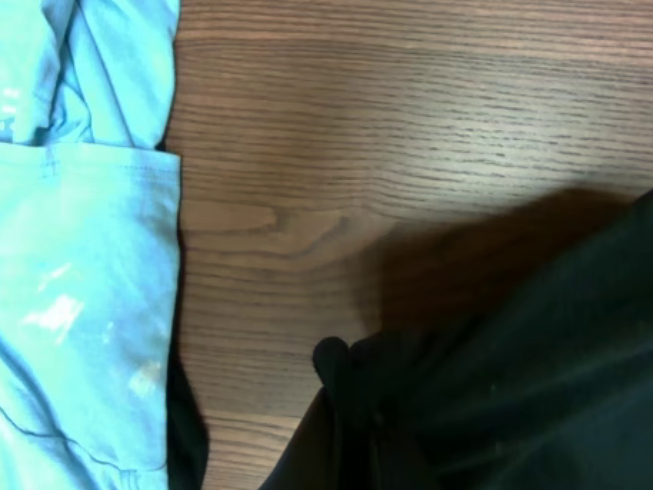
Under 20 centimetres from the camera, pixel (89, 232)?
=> nope
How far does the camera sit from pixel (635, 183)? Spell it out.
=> twenty-three centimetres
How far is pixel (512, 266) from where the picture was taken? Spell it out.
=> twenty-five centimetres
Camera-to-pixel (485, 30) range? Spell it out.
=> twenty-three centimetres
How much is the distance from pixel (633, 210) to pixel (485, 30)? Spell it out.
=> twelve centimetres
